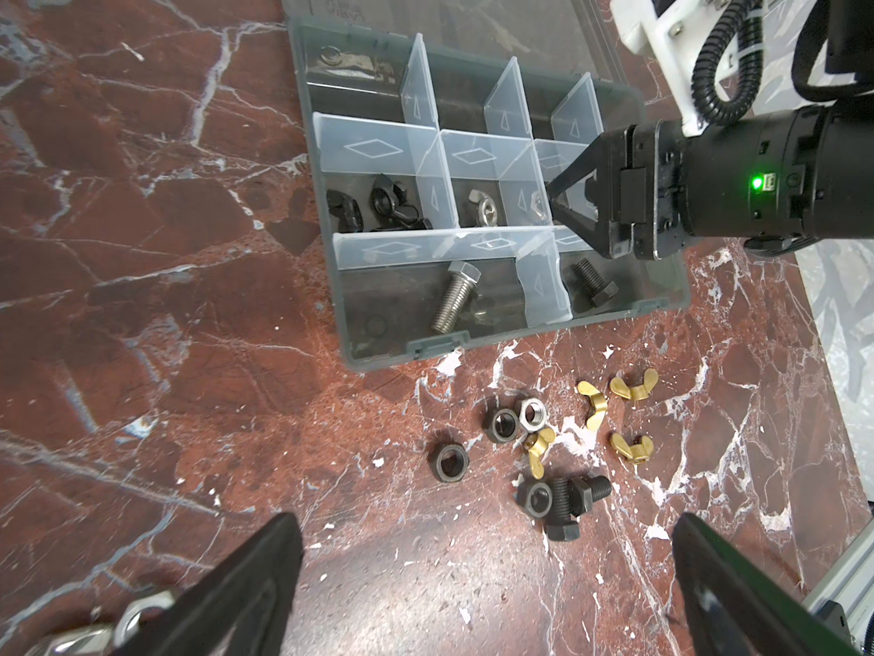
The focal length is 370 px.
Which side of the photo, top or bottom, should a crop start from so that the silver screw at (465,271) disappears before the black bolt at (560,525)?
top
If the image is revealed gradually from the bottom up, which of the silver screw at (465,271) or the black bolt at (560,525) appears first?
the black bolt
